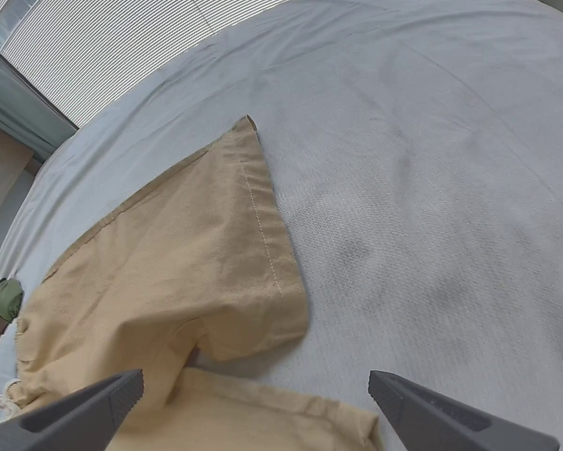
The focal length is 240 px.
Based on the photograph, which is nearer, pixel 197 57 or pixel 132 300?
pixel 132 300

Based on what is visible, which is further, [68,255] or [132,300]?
[68,255]

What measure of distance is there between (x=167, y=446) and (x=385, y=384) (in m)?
0.144

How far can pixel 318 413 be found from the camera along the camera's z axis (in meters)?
0.106

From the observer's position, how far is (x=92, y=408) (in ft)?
0.144

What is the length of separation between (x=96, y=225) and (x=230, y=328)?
289 mm

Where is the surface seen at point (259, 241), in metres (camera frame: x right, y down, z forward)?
(-0.013, 0.009, 0.138)

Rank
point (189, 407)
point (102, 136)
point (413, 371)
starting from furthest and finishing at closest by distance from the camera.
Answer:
point (102, 136), point (189, 407), point (413, 371)

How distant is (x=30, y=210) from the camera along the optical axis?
0.559m

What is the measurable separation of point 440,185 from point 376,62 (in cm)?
20.6

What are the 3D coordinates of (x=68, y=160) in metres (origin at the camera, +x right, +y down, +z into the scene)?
(-0.684, -0.232, 0.616)

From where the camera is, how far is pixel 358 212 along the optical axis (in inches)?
6.36

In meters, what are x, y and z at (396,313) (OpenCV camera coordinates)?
(0.062, 0.045, 0.120)

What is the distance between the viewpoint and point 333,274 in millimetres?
145

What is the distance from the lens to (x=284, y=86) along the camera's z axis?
0.302 metres

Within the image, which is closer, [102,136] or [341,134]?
[341,134]

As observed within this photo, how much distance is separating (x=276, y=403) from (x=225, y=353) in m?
0.041

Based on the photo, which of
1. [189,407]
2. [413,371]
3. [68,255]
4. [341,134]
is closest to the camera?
[413,371]

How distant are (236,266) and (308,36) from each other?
0.458 metres

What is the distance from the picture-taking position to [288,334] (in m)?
0.123

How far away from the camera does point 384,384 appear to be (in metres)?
0.074

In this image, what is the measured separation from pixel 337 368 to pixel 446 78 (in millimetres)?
287

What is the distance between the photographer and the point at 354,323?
0.413 ft
